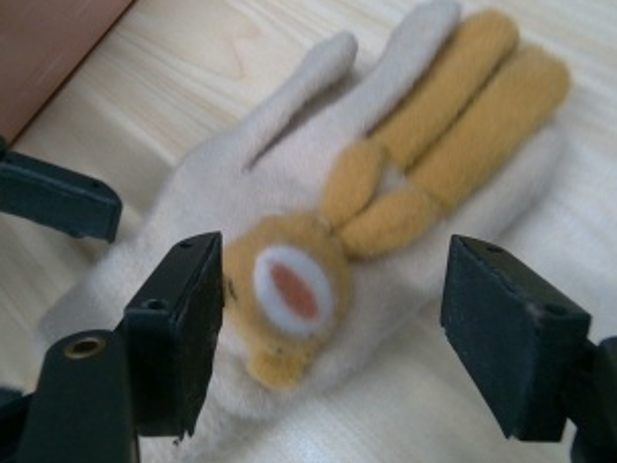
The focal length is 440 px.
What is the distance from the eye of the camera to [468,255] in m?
0.089

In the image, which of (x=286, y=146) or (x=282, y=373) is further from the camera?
(x=286, y=146)

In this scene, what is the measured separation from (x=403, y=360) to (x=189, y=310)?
0.098 m

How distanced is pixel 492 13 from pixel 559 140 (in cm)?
4.7

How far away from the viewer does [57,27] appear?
0.205 m

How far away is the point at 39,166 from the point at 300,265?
0.100 m

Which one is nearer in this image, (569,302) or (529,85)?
(569,302)

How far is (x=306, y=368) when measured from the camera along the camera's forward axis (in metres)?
0.131

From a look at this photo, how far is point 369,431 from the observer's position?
146 mm

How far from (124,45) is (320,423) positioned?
0.679ft

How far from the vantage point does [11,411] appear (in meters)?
0.064

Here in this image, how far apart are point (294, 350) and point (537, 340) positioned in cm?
6.8

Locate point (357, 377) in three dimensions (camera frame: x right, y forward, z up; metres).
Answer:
(0.017, 0.152, -0.050)

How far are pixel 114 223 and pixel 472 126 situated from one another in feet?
0.413

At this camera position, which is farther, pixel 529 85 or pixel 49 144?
pixel 49 144

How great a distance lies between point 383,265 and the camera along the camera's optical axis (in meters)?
0.134

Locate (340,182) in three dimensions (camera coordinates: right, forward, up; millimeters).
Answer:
(9, 131, 14)

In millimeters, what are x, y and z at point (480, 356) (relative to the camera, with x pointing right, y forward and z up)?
(33, 84, -24)

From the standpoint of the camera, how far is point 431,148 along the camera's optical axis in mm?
142

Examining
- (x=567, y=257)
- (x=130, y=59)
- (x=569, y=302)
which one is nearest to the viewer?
(x=569, y=302)

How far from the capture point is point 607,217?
144mm

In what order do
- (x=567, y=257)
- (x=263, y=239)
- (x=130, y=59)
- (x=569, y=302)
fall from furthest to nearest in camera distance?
1. (x=130, y=59)
2. (x=567, y=257)
3. (x=263, y=239)
4. (x=569, y=302)

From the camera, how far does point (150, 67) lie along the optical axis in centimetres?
21.7
